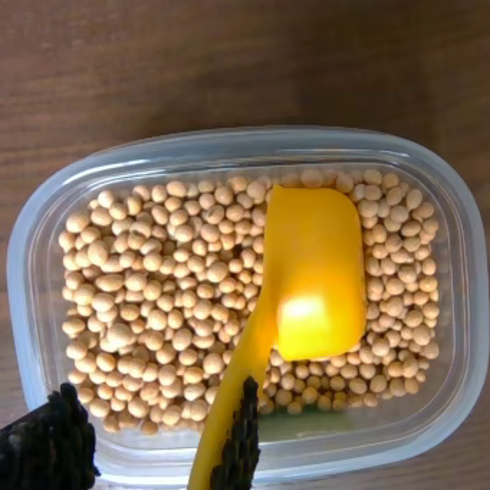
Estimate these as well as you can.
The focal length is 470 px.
Q: Move the end effector until it points at the bowl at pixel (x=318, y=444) — how far in each direction, sideways and vertical?
A) right 0.003 meters, up 0.059 meters
B) right 0.003 meters, down 0.059 meters
A: B) right 0.003 meters, down 0.059 meters
Q: How much reach is still needed along the approach axis to get level with the yellow scoop?
A) 0.116 meters
B) 0.028 meters
C) 0.058 meters
A: C) 0.058 meters
Q: What distance along the pointing axis separates the jaws from the bowl?
A) 0.027 meters
B) 0.014 meters
C) 0.052 meters
D) 0.098 meters
A: C) 0.052 meters
